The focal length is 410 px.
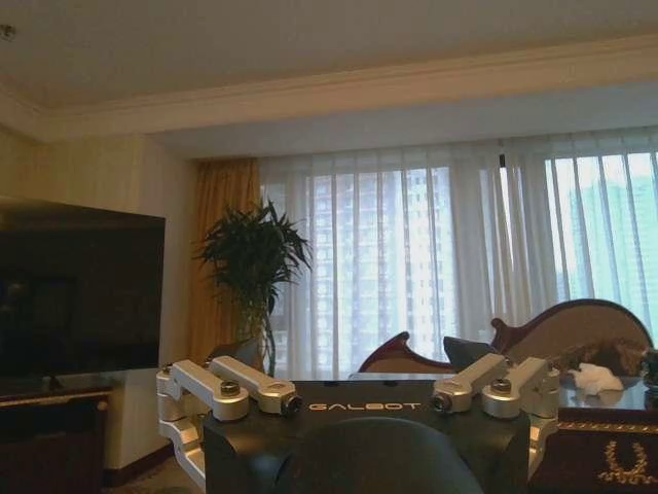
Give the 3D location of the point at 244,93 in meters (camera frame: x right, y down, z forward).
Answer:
(-0.539, -0.999, 2.551)

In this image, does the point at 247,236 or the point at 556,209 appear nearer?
the point at 247,236

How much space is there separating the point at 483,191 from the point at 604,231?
0.871 m

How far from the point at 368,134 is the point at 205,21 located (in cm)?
123.6

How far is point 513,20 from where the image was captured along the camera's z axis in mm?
1969

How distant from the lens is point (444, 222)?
3.072m

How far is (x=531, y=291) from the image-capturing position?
2894 mm

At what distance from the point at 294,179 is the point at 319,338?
1.305 metres

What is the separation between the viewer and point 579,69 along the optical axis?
2.146 metres

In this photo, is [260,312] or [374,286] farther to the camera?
[374,286]

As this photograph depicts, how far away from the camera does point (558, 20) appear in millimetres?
1970

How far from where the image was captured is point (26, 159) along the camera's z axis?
9.170ft

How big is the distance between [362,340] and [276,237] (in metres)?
1.143

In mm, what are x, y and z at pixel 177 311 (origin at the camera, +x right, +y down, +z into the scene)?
(-1132, 448, 3001)

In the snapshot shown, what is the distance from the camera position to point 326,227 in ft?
10.644

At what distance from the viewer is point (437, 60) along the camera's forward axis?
90.09 inches

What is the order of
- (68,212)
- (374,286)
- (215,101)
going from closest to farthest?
(68,212)
(215,101)
(374,286)

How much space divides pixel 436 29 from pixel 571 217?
174.1 centimetres

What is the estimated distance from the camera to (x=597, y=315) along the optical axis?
2.215 meters

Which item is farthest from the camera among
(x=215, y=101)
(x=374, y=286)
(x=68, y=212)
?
(x=374, y=286)

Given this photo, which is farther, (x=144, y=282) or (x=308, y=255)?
(x=308, y=255)

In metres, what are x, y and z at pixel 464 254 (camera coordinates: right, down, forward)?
(1.006, 0.027, 3.011)

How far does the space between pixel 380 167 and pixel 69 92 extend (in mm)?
2224
